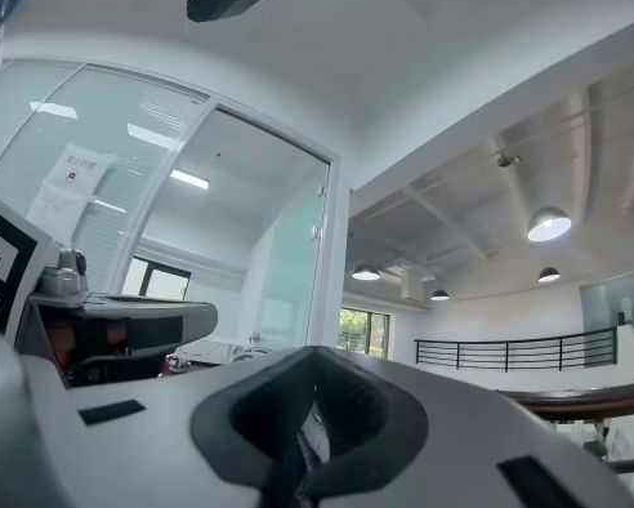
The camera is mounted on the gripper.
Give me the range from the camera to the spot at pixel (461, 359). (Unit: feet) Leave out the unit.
13.5
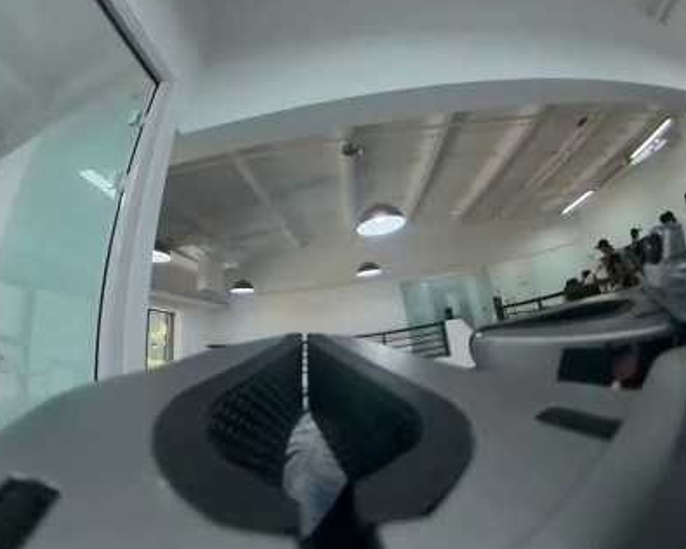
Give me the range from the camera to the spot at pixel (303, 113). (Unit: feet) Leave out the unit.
3.3
